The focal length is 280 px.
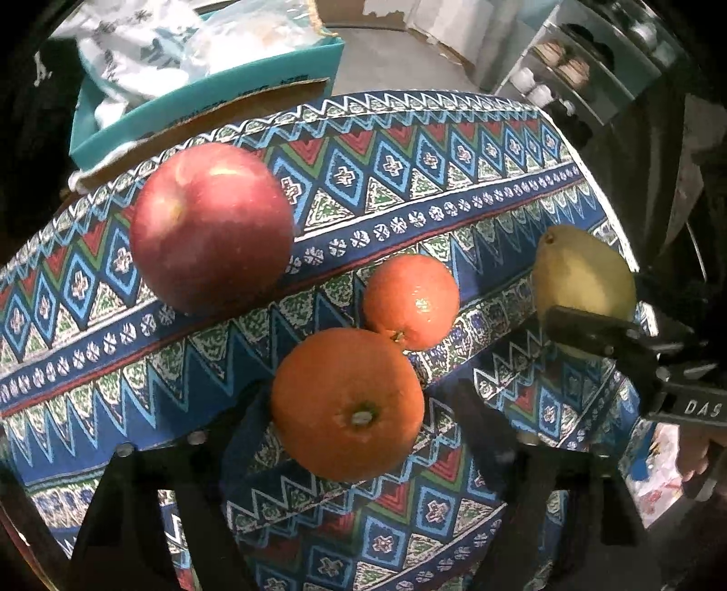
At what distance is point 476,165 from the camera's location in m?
0.194

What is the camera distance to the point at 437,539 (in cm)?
12.0

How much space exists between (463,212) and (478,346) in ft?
0.312

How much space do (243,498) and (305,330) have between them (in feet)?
0.318

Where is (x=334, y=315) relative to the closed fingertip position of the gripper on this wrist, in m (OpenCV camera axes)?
(-0.014, -0.030, 0.017)

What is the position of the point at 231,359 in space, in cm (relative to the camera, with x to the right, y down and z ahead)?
(-6.5, 2.6, 12.8)

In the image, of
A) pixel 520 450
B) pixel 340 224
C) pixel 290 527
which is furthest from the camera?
pixel 340 224

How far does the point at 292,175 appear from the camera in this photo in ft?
0.478

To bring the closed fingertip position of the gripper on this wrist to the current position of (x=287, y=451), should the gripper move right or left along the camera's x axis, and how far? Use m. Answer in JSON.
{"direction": "left", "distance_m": 0.028}

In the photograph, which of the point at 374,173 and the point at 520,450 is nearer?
the point at 520,450

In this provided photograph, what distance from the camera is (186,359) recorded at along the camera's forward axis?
120 millimetres

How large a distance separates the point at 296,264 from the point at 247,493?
0.412 ft

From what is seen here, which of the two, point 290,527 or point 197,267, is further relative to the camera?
point 290,527

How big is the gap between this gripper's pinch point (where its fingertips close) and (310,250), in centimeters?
7.4

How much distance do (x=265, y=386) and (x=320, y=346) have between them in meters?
0.027

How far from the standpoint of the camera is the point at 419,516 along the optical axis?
4.93 inches

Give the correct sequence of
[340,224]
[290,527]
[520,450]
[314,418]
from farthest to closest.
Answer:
[340,224], [290,527], [314,418], [520,450]

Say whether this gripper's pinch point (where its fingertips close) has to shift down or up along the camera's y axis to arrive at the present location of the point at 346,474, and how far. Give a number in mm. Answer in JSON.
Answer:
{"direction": "down", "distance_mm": 25}

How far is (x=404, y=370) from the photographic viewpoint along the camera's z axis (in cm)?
10.0

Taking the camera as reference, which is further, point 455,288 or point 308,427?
point 455,288

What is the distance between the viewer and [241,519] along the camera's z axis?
0.104m

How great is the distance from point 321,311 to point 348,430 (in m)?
0.074

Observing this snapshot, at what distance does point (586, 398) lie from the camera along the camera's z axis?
16.8cm

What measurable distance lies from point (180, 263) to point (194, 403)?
0.253 feet

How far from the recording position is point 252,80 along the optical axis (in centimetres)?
21.7

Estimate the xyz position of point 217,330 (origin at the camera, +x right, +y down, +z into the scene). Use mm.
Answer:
(-73, 12, 129)

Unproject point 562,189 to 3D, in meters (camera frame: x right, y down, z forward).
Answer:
(0.208, -0.121, 0.214)
